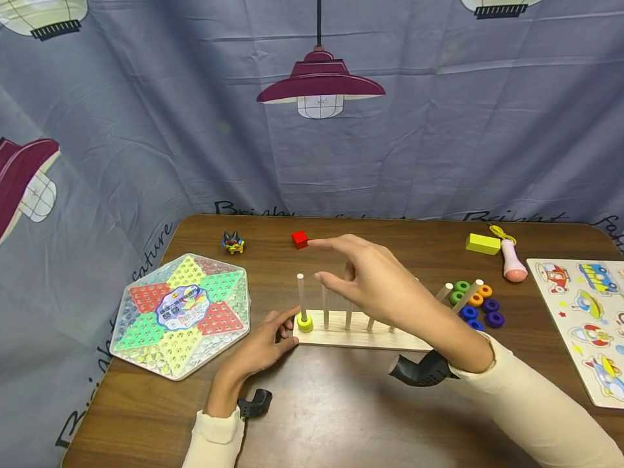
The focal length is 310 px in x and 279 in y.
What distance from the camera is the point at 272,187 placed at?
0.696m

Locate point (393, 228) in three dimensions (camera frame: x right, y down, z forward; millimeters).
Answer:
(199, -15, 753)

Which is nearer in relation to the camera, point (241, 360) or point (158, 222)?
point (241, 360)

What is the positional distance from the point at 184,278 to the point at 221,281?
83mm

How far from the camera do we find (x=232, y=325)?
22.78 inches

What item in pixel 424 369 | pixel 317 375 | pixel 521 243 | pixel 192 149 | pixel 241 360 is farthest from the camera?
pixel 521 243

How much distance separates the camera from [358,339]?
55.5 centimetres

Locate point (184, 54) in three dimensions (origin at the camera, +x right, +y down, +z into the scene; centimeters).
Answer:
(-19.3, -30.0, 45.6)

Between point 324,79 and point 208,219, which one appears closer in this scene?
point 324,79

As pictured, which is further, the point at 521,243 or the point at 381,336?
the point at 521,243

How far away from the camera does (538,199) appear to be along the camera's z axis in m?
0.702

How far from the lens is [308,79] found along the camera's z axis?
478mm

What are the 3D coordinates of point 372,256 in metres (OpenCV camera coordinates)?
(0.061, 0.026, 0.314)

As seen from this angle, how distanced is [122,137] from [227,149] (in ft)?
0.629

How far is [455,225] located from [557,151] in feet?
0.799

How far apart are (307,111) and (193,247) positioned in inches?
17.05

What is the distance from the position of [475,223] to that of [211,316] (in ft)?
2.112

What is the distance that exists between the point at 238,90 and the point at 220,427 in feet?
1.824

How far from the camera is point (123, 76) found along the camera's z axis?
481 mm

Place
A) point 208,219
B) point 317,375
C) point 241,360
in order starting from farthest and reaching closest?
point 208,219 > point 317,375 > point 241,360

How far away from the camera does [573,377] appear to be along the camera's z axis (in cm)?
50.9

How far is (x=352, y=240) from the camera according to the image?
13.87 inches

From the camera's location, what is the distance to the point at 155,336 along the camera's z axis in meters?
0.568
